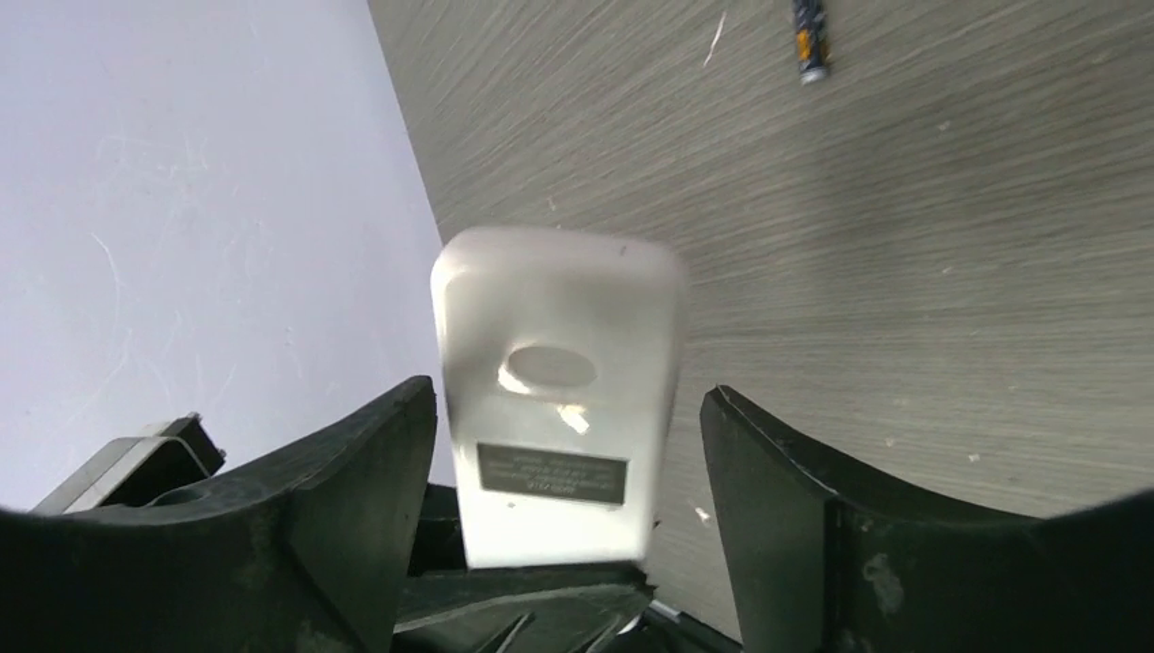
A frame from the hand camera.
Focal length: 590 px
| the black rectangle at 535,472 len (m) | 0.04 |
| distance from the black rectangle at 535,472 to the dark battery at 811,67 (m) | 0.19 |
